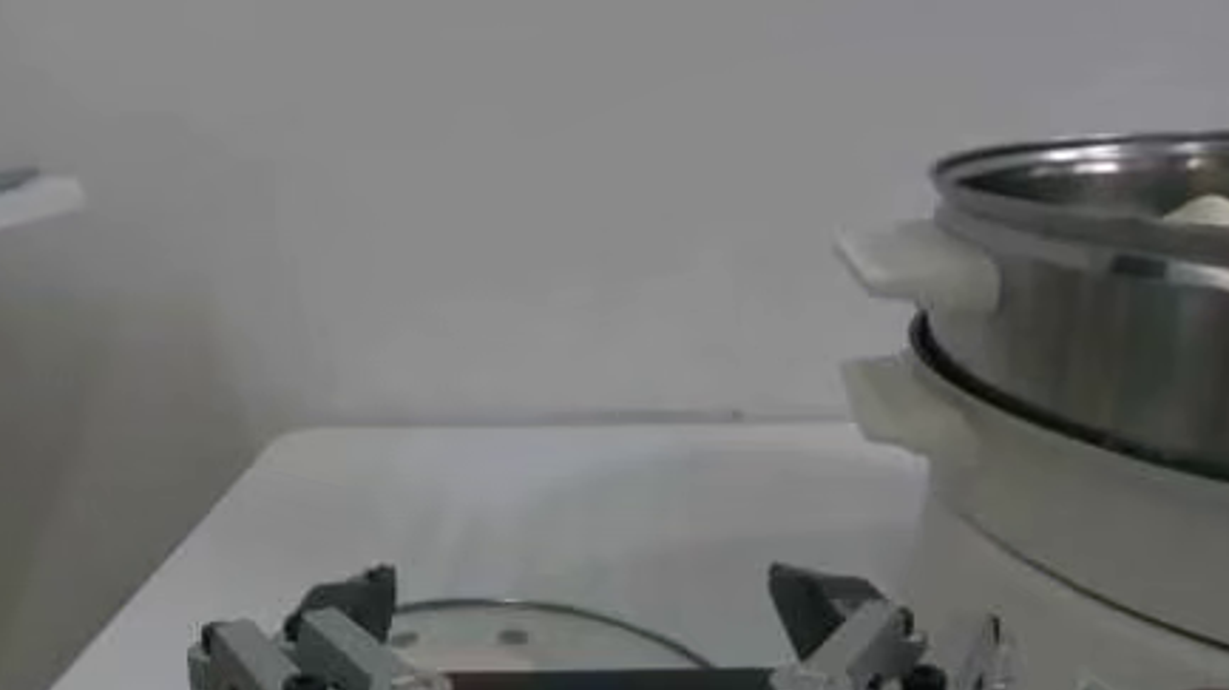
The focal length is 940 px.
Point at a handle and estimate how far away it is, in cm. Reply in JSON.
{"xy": [909, 262], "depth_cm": 34.5}
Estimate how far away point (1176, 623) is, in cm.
29.6
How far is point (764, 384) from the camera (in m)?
0.700
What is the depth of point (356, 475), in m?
0.650
